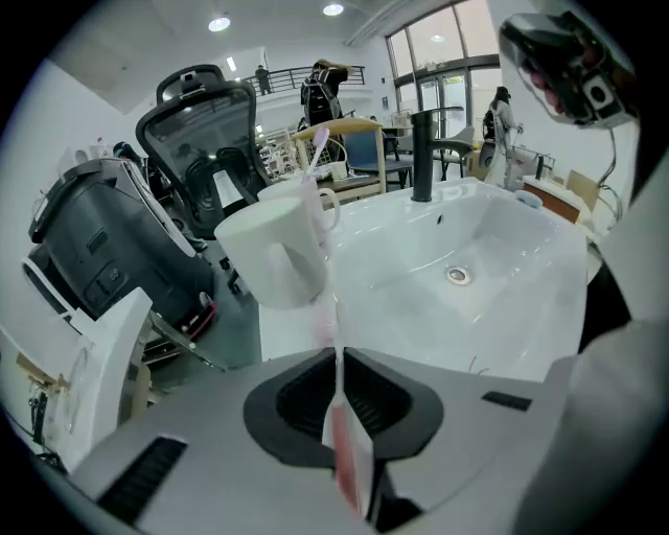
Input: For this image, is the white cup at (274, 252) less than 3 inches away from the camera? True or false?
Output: false
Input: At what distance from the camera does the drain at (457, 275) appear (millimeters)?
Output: about 305 millimeters
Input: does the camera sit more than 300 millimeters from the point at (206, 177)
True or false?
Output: true
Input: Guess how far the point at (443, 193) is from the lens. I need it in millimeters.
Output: about 322 millimeters
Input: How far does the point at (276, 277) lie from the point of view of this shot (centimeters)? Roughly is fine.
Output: about 12 centimeters
